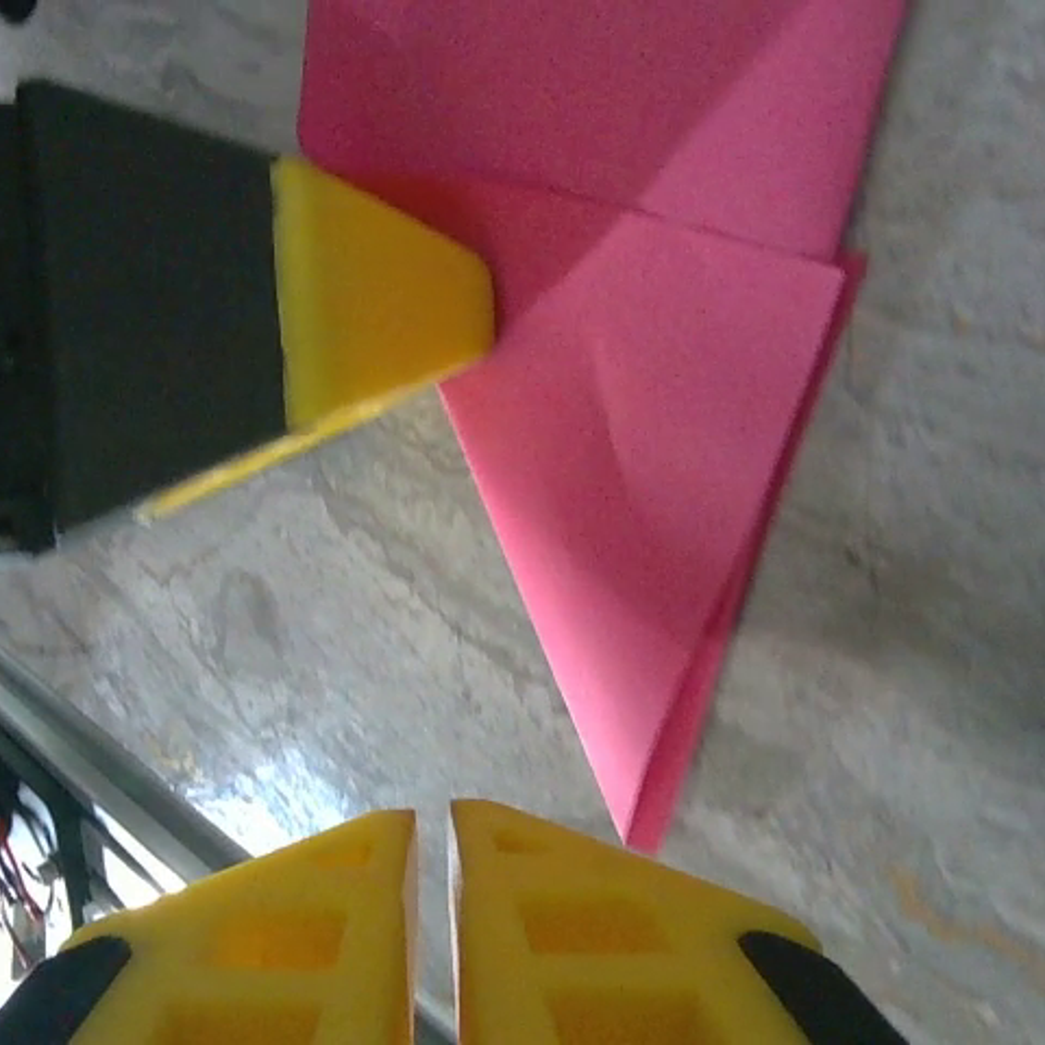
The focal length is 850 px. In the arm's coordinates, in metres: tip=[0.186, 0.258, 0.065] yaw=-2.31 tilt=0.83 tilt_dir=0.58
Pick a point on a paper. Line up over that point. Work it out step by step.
Paper: pixel (636, 403)
Where the gripper would land: (674, 698)
Error right in the image ≈ -0.009 m
Error up in the image ≈ 0.044 m
Image right, in the arm's axes = (cos(yaw), sin(yaw)) = (cos(-2.31), sin(-2.31)) = (-0.674, -0.739)
Image up, in the arm's axes = (-sin(yaw), cos(yaw)) = (0.739, -0.674)
Move = error right × image right + error up × image up = -0.009 × (-0.674, -0.739) + 0.044 × (0.739, -0.674) = (0.039, -0.023) m
Target = tip + move = (0.186, 0.258) + (0.039, -0.023) = (0.225, 0.235) m
Distance to move = √(0.039² + (-0.023)²) = 0.045 m
Lined up already (within 0.02 m)? 0.045 ≥ 0.02, so no
